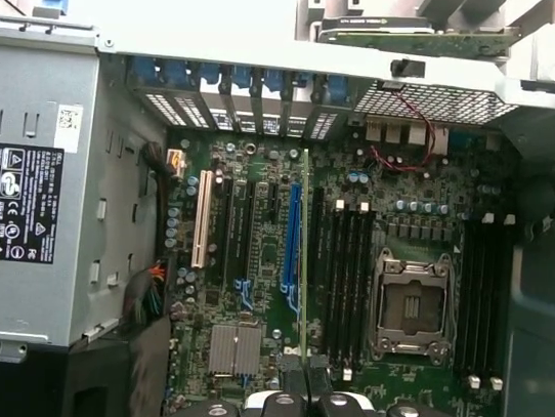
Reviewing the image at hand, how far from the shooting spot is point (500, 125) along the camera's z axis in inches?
12.89

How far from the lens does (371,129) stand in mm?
361

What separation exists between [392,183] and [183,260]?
8.04 inches

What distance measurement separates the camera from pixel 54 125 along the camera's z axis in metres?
0.226

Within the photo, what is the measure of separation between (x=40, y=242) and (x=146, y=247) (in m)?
0.125

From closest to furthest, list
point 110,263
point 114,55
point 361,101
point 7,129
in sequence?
point 7,129 < point 114,55 < point 110,263 < point 361,101

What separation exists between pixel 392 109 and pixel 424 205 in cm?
9.9

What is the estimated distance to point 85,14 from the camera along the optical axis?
1.292 feet

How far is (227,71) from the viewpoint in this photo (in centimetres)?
25.9

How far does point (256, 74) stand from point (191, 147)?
0.444 feet

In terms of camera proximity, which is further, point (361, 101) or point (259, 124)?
point (259, 124)

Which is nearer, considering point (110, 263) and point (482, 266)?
point (110, 263)

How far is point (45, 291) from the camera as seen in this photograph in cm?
22.1

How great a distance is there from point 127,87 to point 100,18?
0.582ft

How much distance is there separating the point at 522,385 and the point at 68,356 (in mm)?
356

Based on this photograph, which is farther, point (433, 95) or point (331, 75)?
point (433, 95)

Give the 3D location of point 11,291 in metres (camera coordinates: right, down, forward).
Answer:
(-0.146, 0.046, 0.220)

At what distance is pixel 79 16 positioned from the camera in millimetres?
393

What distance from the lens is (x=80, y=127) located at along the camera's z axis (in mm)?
226

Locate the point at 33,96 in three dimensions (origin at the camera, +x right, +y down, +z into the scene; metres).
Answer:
(-0.136, -0.062, 0.226)

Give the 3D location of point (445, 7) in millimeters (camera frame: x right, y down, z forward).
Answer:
(156, -186, 371)

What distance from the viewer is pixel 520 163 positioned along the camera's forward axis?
374 mm

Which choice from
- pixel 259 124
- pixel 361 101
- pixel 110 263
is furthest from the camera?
pixel 259 124
